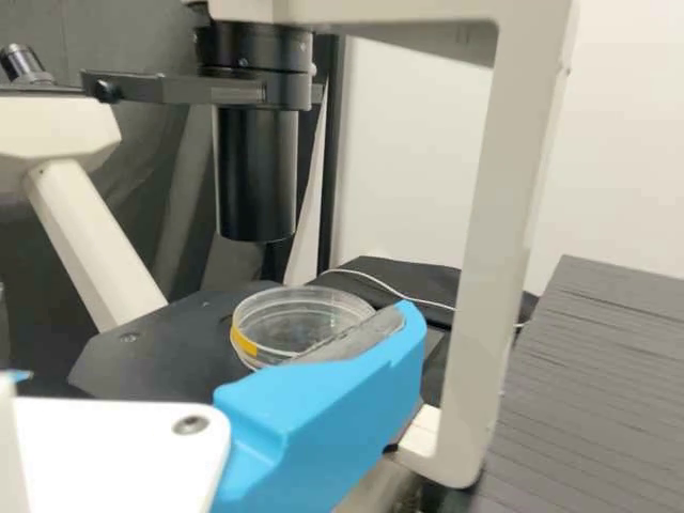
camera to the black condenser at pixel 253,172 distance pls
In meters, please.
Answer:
0.238
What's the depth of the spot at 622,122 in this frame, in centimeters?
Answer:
70.9
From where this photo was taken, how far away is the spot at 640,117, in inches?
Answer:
27.4
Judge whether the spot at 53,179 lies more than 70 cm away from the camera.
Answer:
No
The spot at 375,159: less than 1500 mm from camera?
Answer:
Yes
